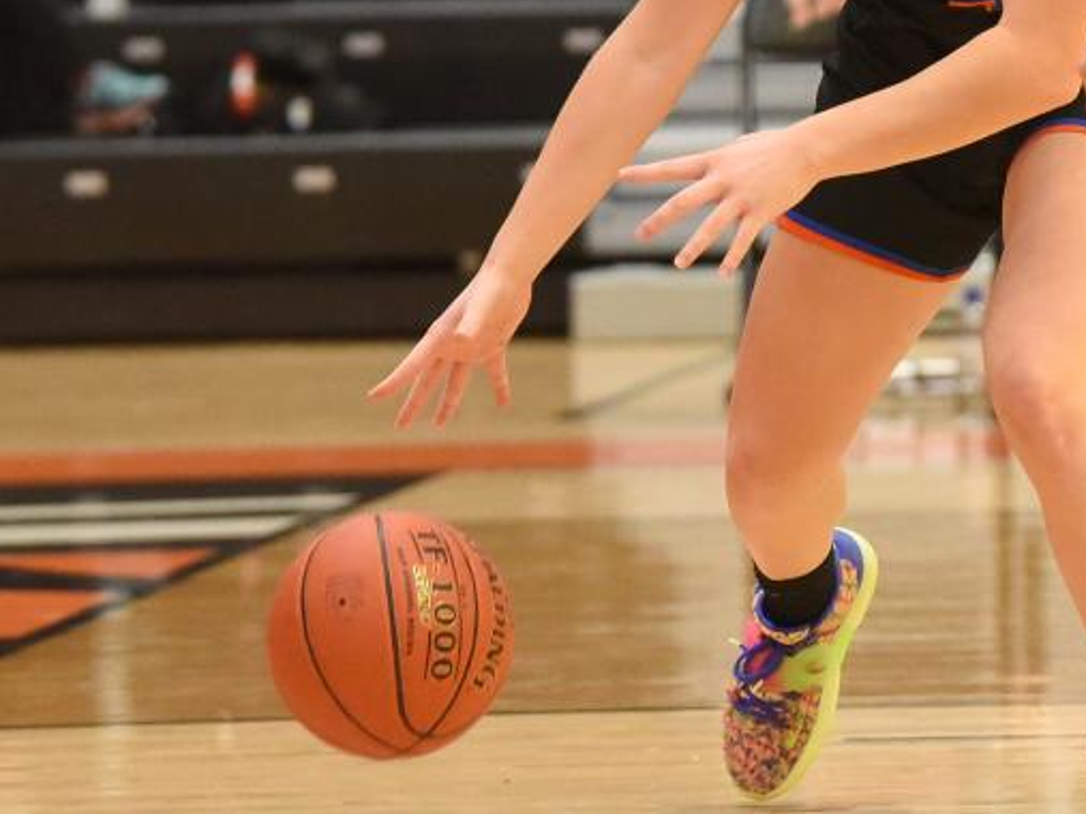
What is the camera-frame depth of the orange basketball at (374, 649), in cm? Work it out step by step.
Opposite edges: (388, 509), (388, 760)
Real span across the view ≈ 26.3 cm
Span in the image = 760 − 509 = 251 px
Focal length ≈ 6150 px
Distance = focal length × real span ÷ span in the image = 6150 × 26.3 ÷ 251 = 644.4 cm
